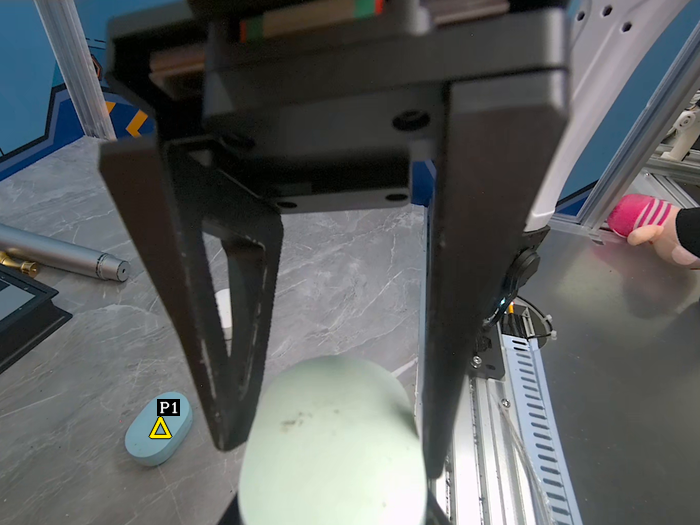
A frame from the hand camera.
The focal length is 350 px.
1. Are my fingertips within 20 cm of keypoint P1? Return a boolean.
false
